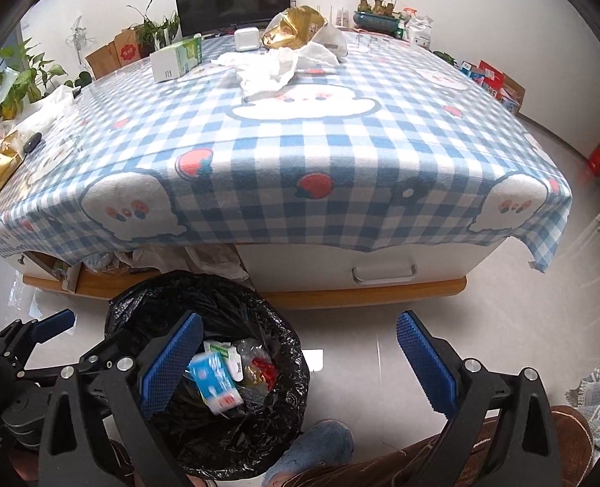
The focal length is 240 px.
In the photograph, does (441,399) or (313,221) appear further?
(313,221)

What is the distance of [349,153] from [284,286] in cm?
26.9

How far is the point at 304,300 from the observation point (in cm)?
39.5

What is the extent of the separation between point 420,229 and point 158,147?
8.71 inches

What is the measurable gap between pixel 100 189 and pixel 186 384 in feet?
1.39

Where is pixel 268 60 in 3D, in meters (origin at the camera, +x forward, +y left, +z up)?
(0.188, 0.032, 0.181)

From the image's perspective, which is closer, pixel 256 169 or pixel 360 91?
pixel 256 169

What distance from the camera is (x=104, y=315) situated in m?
0.52

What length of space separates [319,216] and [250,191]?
53 millimetres

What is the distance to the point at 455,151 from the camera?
14.6 cm

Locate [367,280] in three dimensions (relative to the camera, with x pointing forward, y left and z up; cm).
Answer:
(33.1, -9.5, -5.3)

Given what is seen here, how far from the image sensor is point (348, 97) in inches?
7.22

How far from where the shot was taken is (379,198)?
15.8 cm

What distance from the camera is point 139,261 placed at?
0.37m

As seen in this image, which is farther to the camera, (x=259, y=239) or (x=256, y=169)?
(x=259, y=239)

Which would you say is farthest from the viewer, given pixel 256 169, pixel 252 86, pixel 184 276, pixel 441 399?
pixel 184 276

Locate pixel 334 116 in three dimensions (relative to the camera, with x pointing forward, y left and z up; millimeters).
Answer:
(162, -26, 95)

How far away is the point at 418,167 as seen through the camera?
139 millimetres

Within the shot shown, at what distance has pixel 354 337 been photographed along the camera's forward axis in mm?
519

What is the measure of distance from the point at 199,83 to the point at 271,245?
0.703 ft

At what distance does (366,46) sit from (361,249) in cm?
40.3

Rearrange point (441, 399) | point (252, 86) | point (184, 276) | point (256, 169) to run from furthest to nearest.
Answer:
point (184, 276), point (252, 86), point (256, 169), point (441, 399)

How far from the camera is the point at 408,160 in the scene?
0.14 metres
